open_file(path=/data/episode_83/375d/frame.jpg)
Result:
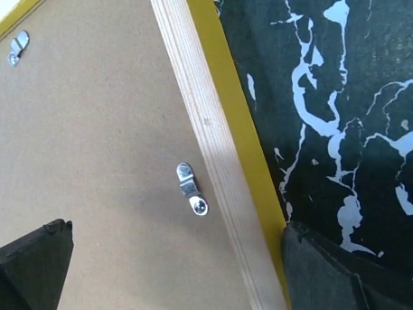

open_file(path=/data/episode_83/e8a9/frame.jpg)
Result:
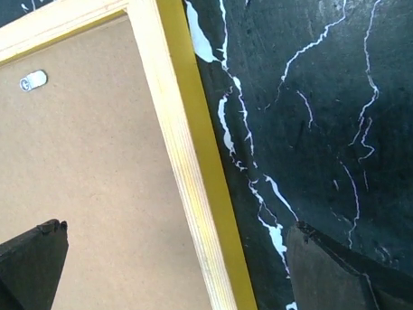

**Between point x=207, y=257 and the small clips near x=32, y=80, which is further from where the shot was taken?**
the small clips near x=32, y=80

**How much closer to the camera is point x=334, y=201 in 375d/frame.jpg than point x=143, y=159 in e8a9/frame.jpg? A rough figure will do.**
5 cm

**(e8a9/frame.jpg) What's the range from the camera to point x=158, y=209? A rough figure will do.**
20 cm

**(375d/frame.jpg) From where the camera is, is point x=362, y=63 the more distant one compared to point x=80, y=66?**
nope

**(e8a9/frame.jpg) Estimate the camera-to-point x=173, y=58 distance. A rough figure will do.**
16 cm

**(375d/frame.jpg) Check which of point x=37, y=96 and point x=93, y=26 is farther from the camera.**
point x=37, y=96

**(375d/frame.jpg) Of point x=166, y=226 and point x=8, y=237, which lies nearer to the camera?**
point x=166, y=226

